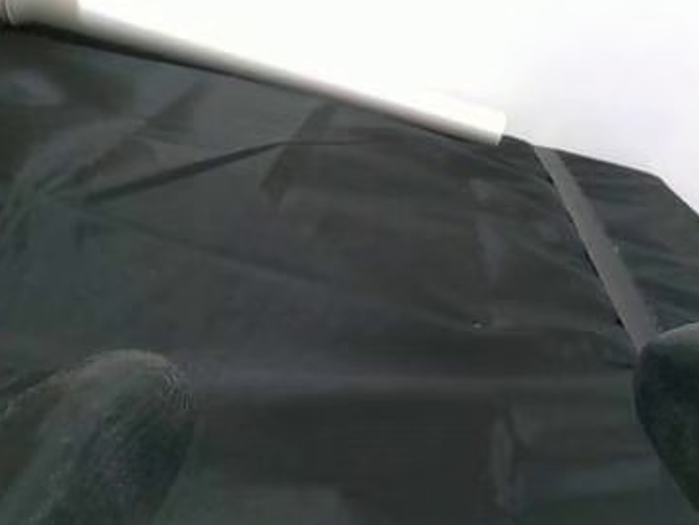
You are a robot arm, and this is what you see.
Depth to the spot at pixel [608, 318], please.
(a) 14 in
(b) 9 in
a
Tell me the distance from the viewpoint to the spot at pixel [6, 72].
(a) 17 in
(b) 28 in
a
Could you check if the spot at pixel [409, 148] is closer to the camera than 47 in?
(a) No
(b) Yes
b
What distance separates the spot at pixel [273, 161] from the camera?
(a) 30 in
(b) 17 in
b
